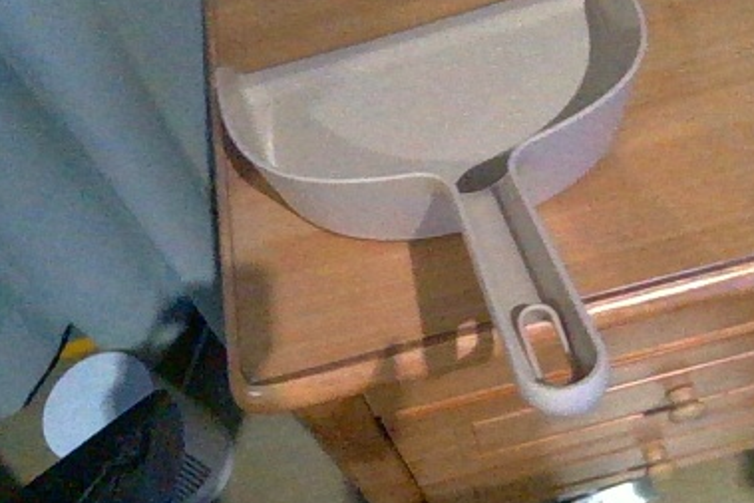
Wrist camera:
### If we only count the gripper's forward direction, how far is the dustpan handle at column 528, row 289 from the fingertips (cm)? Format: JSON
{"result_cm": 17.7}

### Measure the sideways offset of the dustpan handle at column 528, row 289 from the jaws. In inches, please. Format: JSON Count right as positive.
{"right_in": 1.2}

